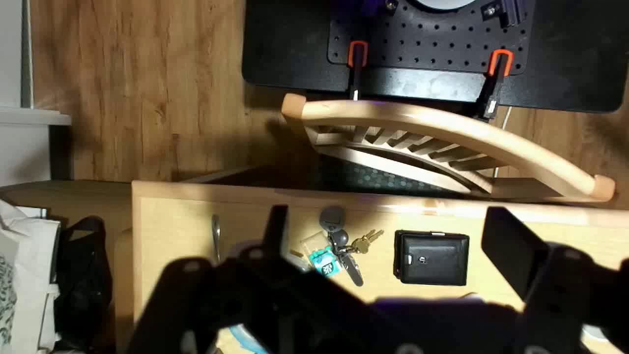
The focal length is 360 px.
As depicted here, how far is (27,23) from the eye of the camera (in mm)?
1324

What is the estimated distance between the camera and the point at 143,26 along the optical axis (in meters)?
1.312

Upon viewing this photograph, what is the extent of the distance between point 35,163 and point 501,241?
1.600m

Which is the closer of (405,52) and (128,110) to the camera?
(405,52)

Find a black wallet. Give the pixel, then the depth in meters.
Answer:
[432, 258], 0.477 meters

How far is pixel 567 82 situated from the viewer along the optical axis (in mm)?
465

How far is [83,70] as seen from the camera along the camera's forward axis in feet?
4.469

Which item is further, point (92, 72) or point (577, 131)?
point (92, 72)

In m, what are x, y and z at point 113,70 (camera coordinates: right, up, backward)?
(-0.762, 0.405, -1.353)

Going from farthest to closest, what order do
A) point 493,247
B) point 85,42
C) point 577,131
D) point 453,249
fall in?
point 85,42 → point 577,131 → point 453,249 → point 493,247

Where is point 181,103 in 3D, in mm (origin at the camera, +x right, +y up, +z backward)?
(-510, 280, -1353)

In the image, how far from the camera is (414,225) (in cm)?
48.2

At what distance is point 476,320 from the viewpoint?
0.090 metres

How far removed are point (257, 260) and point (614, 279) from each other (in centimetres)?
11.1

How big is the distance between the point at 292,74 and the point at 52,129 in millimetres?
1269

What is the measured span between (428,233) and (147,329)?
0.439 metres

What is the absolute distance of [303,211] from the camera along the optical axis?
1.641 feet

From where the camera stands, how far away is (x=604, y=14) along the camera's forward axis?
1.468ft
